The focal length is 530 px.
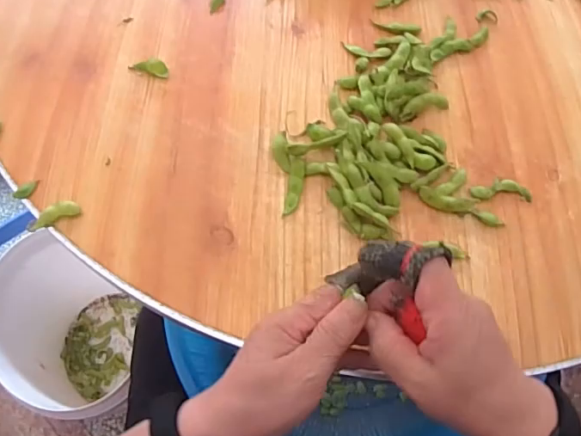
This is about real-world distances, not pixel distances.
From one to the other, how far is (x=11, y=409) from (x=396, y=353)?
109.1cm

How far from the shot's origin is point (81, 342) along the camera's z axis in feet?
3.52

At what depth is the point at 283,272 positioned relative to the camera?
398 mm

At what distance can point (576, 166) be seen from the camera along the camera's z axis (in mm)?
443

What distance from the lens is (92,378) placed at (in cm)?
105.5

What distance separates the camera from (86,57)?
470mm

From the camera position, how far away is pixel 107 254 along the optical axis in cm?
39.4

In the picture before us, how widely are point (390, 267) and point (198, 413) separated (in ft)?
0.46

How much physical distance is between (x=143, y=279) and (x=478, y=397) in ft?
0.82

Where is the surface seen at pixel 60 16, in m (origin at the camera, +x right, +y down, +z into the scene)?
(-0.247, -0.211, 0.495)

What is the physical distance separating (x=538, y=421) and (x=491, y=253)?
165mm

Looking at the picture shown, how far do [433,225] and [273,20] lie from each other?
255 mm

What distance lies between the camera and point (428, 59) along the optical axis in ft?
1.55

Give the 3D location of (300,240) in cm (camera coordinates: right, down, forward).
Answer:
(0.8, 1.7, 40.8)

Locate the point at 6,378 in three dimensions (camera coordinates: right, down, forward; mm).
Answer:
(-454, 260, 726)

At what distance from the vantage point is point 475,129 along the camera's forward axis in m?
0.45

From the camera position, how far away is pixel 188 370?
1.593 feet
